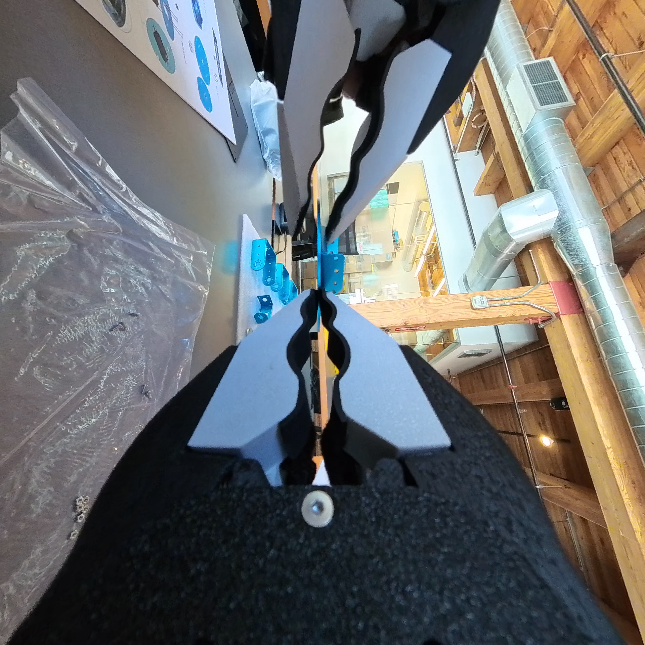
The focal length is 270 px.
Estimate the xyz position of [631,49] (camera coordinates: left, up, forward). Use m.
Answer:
(-2.635, 2.331, 2.308)

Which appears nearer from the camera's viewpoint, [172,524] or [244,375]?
[172,524]

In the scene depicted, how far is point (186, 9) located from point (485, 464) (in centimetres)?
52.9

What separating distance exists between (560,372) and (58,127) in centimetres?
343.7

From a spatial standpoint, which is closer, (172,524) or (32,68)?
(172,524)

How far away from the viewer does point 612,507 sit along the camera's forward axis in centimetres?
212.0

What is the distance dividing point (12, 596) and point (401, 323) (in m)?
2.727

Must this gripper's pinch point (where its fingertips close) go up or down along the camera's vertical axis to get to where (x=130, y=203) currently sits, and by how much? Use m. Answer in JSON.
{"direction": "up", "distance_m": 0.081}

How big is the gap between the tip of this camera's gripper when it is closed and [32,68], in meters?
0.214

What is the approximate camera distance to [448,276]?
14.311 feet

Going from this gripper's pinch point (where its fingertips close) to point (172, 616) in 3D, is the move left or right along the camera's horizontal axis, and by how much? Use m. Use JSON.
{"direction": "left", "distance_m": 0.020}

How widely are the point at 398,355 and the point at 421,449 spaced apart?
1.30 inches

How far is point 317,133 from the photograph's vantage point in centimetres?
12.9

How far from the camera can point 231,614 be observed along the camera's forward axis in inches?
1.52

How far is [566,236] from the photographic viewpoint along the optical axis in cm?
234.7

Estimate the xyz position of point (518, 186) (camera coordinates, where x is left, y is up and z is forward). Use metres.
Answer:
(-2.229, 1.542, 3.078)

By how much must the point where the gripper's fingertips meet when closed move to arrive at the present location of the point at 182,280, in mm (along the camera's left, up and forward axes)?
(138, 27, 115)

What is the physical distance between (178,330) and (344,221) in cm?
19.8

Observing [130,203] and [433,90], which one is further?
[130,203]

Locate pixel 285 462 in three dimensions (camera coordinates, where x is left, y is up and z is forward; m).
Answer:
(0.057, -0.211, 0.409)

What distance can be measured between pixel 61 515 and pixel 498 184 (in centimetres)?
581.0

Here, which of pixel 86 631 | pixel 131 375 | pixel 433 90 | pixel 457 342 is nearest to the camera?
pixel 86 631

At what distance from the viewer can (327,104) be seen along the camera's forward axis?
12.9 cm

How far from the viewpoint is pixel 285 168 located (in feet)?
0.460

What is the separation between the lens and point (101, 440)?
0.179m

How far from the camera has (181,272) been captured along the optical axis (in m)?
0.266

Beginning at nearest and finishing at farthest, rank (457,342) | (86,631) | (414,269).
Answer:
(86,631) < (457,342) < (414,269)
